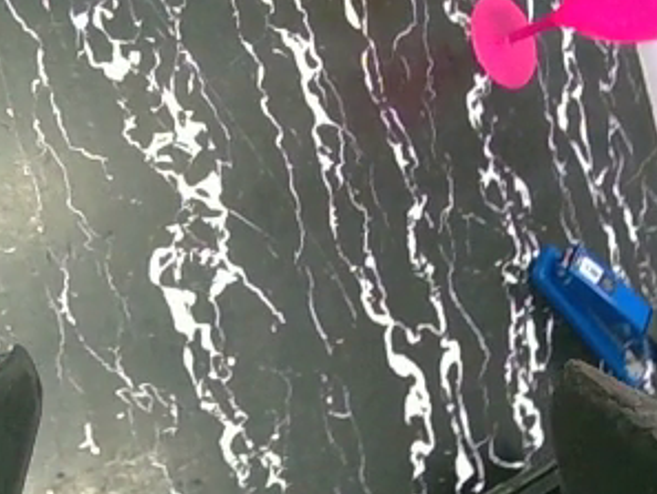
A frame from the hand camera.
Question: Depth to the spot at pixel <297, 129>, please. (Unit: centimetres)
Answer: 53

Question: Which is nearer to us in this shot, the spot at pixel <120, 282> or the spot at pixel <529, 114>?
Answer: spot at pixel <120, 282>

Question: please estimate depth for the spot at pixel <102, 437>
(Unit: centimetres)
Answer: 43

